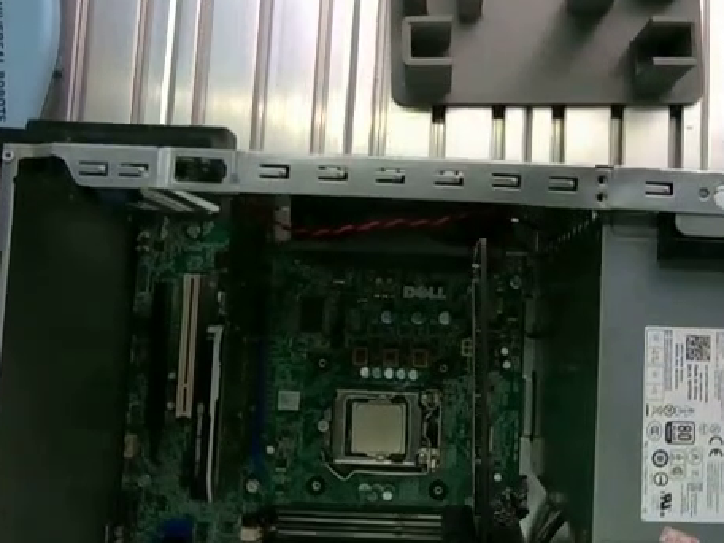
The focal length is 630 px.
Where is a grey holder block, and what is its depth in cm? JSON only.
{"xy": [427, 37], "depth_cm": 38.5}
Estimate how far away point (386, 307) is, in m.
0.394
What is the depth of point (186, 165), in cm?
23.9
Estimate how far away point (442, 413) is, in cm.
38.7
